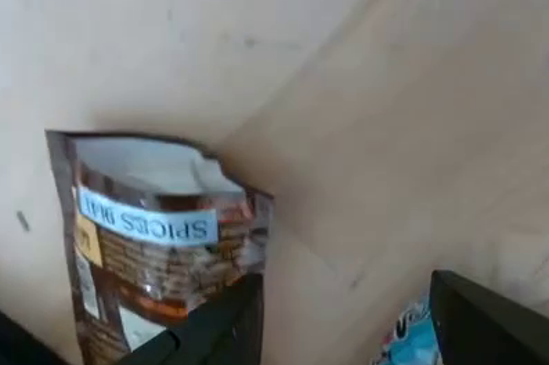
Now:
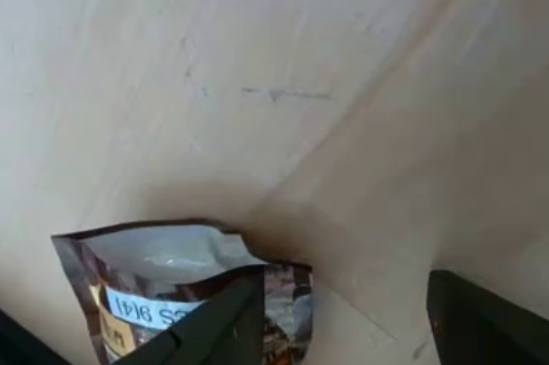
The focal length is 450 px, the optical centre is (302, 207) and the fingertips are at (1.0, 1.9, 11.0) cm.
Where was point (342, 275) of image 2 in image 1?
[295, 209]
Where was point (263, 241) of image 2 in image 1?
[234, 167]
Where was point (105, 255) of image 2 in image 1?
[91, 158]
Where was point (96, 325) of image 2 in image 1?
[70, 228]
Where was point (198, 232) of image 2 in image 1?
[181, 152]
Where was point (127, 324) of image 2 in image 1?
[93, 224]
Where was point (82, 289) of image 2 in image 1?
[64, 190]
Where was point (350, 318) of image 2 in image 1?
[300, 251]
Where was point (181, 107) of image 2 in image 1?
[161, 47]
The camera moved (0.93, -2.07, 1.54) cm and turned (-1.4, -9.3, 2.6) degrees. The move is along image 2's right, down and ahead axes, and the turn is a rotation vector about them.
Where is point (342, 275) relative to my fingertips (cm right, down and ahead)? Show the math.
Match in image 1: (295, 209)
Lens distortion: small
With the camera's turn undone = (295, 209) rotated by (1.4, 9.3, -2.6) degrees = (368, 197)
Disparity in y = 197 - 275 = -78 px
Pixels from centre = 197 - 207 = -10 px
Depth = (focal length * move down - pixels from centre * move ahead) / disparity = (450 * (-2.07) - (-10) * 1.54) / (-78) = (-931.5 - (-15.4)) / (-78) = -916.1 / (-78) = 11.7 cm
Right of the camera = (x - centre x) * depth / focal length = (342 - 302) * 11.7 / 450 = 1.0 cm
Down from the camera = (y - centre y) * depth / focal length = (275 - 207) * 11.7 / 450 = 1.8 cm
From the fingertips = (right, down, depth) - fingertips = (1.0, 1.8, 11.7) - (1.0, 1.9, 11.0) = (0.0, -0.1, 0.7) cm
Between the fingers? maybe
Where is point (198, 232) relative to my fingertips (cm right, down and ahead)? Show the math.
Match in image 1: (181, 152)
Lens distortion: small
With the camera's turn undone = (181, 152) rotated by (1.4, 9.3, -2.6) degrees = (254, 146)
Disparity in y = 146 - 232 = -86 px
Pixels from centre = 146 - 207 = -61 px
Depth = (focal length * move down - pixels from centre * move ahead) / disparity = (450 * (-2.07) - (-61) * 1.54) / (-86) = (-931.5 - (-93.94)) / (-86) = -837.56 / (-86) = 9.7 cm
Right of the camera = (x - centre x) * depth / focal length = (198 - 302) * 9.7 / 450 = -2.2 cm
Down from the camera = (y - centre y) * depth / focal length = (232 - 207) * 9.7 / 450 = 0.5 cm
From the fingertips = (right, down, depth) - fingertips = (-2.2, 0.5, 9.7) - (1.0, 1.9, 11.0) = (-3.2, -1.4, -1.3) cm
Between the fingers? maybe
